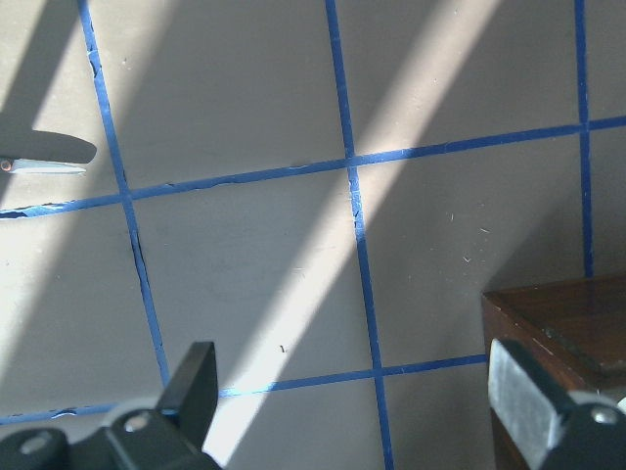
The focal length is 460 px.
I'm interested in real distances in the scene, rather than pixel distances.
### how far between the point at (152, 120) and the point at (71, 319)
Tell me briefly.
My estimate is 23.5 centimetres.

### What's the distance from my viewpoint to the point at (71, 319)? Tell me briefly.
Estimated at 50.0 centimetres.

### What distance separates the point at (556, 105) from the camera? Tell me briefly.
Around 45.6 centimetres.

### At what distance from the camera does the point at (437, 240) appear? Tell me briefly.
48.2 centimetres.

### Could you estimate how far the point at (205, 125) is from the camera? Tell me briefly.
46.1 centimetres, roughly.

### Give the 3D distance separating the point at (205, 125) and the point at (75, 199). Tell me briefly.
I'd say 15.8 centimetres.

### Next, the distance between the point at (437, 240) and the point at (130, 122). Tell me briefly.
The distance is about 33.7 centimetres.

